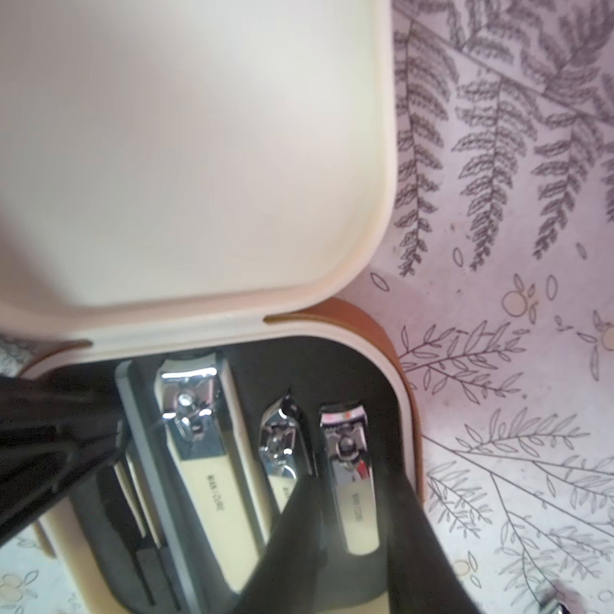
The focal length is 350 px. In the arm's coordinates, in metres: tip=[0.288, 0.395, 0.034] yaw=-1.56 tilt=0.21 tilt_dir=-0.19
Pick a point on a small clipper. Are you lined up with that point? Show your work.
Small clipper: at (357, 518)
Where the gripper would land: (352, 498)
Gap right in the picture ≈ 0.001 m
Gap up in the picture ≈ -0.007 m
Picture right, in the arm's axes = (cos(yaw), sin(yaw)) = (cos(-1.56), sin(-1.56)) = (0.011, -1.000)
Picture up, in the arm's axes = (-sin(yaw), cos(yaw)) = (1.000, 0.011)
Move = gap right × picture right + gap up × picture up = 0.001 × (0.011, -1.000) + (-0.007) × (1.000, 0.011) = (-0.007, -0.001) m
Goal = tip + move = (0.288, 0.395) + (-0.007, -0.001) = (0.281, 0.394) m
Length of the move = √((-0.007)² + (-0.001)²) = 0.007 m
Lined up (within 0.02 m)? 0.007 < 0.02, so yes
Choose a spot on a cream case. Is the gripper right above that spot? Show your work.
Cream case: at (130, 159)
Where the gripper would land: (352, 498)
Gap right in the picture ≈ -0.045 m
Gap up in the picture ≈ 0.081 m
Picture right, in the arm's axes = (cos(yaw), sin(yaw)) = (cos(-1.56), sin(-1.56)) = (0.011, -1.000)
Picture up, in the arm's axes = (-sin(yaw), cos(yaw)) = (1.000, 0.011)
Move = gap right × picture right + gap up × picture up = -0.045 × (0.011, -1.000) + 0.081 × (1.000, 0.011) = (0.081, 0.046) m
Goal = tip + move = (0.288, 0.395) + (0.081, 0.046) = (0.369, 0.441) m
Length of the move = √(0.081² + 0.046²) = 0.093 m
Lined up (within 0.02 m)? 0.093 ≥ 0.02, so no
